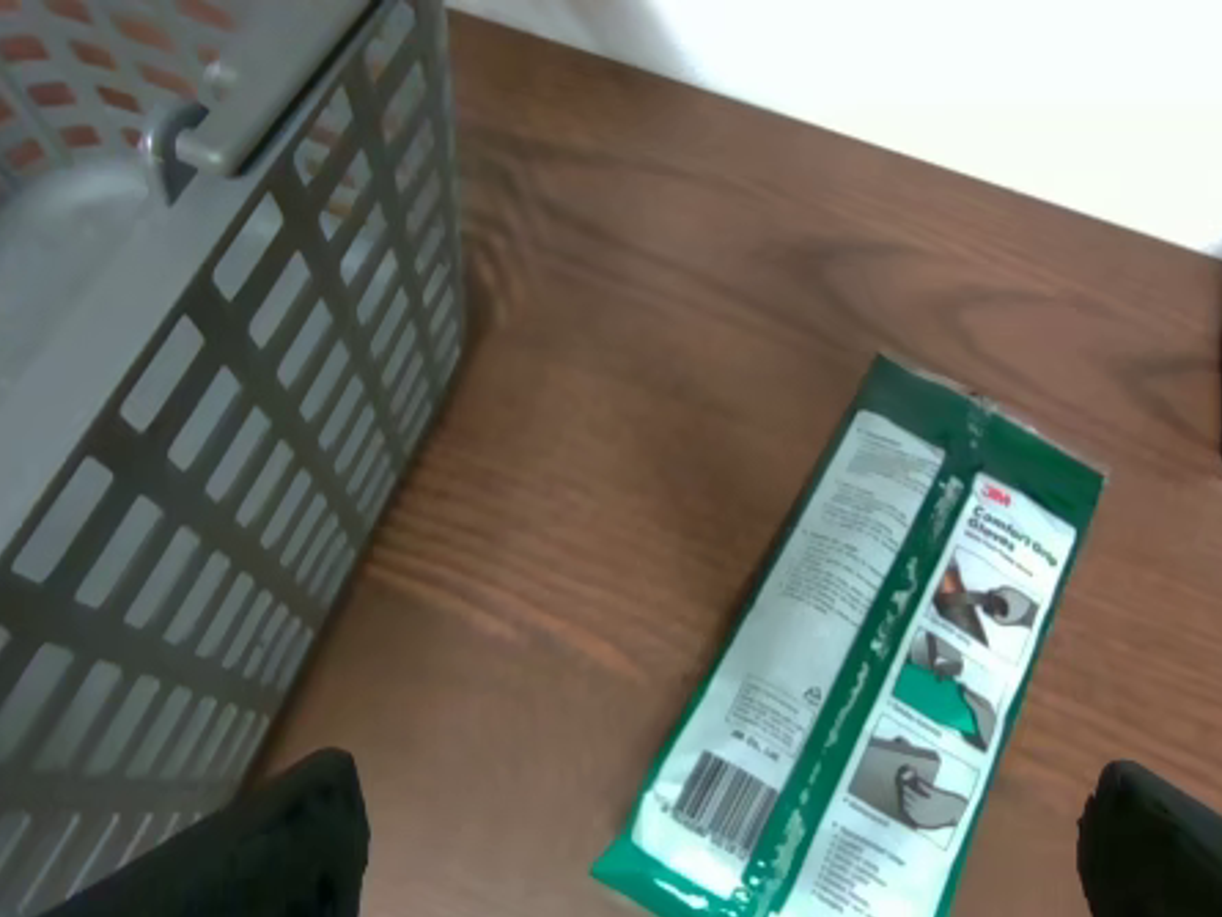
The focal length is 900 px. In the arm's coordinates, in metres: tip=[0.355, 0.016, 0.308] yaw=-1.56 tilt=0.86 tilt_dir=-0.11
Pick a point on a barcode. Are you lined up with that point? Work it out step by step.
Barcode: pixel (720, 811)
Where the gripper would land if lowered vertically: (627, 852)
Gap right in the image ≈ 0.036 m
Gap up in the image ≈ 0.017 m
Image right, in the arm's axes = (cos(yaw), sin(yaw)) = (cos(-1.56), sin(-1.56)) = (0.011, -1.000)
Image up, in the arm's axes = (-sin(yaw), cos(yaw)) = (1.000, 0.011)
Move = gap right × image right + gap up × image up = 0.036 × (0.011, -1.000) + 0.017 × (1.000, 0.011) = (0.017, -0.036) m
Goal = tip + move = (0.355, 0.016) + (0.017, -0.036) = (0.372, -0.020) m
Distance to move = √(0.017² + (-0.036)²) = 0.040 m
Lined up (within 0.02 m)? 0.040 ≥ 0.02, so no
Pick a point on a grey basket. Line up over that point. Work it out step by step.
Grey basket: pixel (149, 517)
Where the gripper would land if lowered vertically: (627, 852)
Gap right in the image ≈ -0.121 m
Gap up in the image ≈ 0.068 m
Image right, in the arm's axes = (cos(yaw), sin(yaw)) = (cos(-1.56), sin(-1.56)) = (0.011, -1.000)
Image up, in the arm's axes = (-sin(yaw), cos(yaw)) = (1.000, 0.011)
Move = gap right × image right + gap up × image up = -0.121 × (0.011, -1.000) + 0.068 × (1.000, 0.011) = (0.067, 0.122) m
Goal = tip + move = (0.355, 0.016) + (0.067, 0.122) = (0.422, 0.138) m
Distance to move = √(0.067² + 0.122²) = 0.139 m
Already lined up (within 0.02 m)? 0.139 ≥ 0.02, so no
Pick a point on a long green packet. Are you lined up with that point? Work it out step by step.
Long green packet: pixel (789, 849)
Where the gripper would land if lowered vertically: (627, 852)
Gap right in the image ≈ 0.065 m
Gap up in the image ≈ 0.002 m
Image right, in the arm's axes = (cos(yaw), sin(yaw)) = (cos(-1.56), sin(-1.56)) = (0.011, -1.000)
Image up, in the arm's axes = (-sin(yaw), cos(yaw)) = (1.000, 0.011)
Move = gap right × image right + gap up × image up = 0.065 × (0.011, -1.000) + 0.002 × (1.000, 0.011) = (0.003, -0.065) m
Goal = tip + move = (0.355, 0.016) + (0.003, -0.065) = (0.358, -0.049) m
Distance to move = √(0.003² + (-0.065)²) = 0.065 m
Lined up (within 0.02 m)? 0.065 ≥ 0.02, so no
